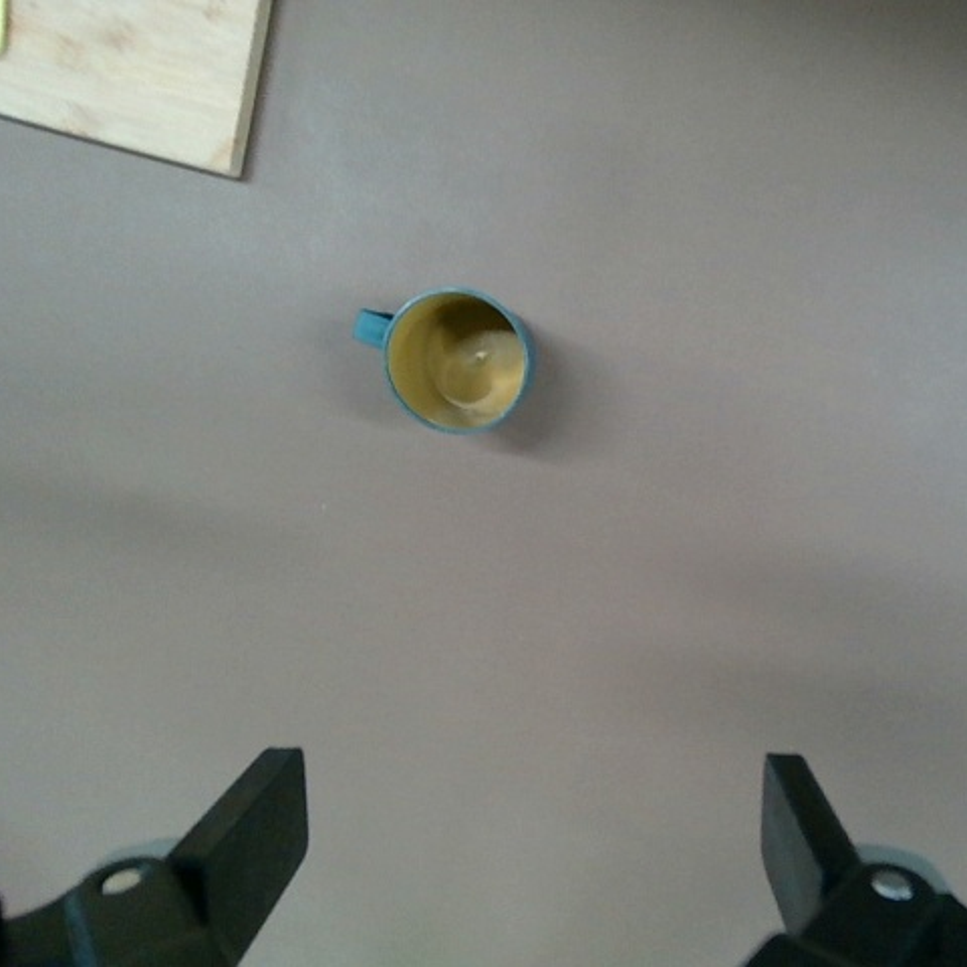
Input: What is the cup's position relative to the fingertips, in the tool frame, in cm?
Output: left by 8.0 cm, up by 10.9 cm and forward by 38.8 cm
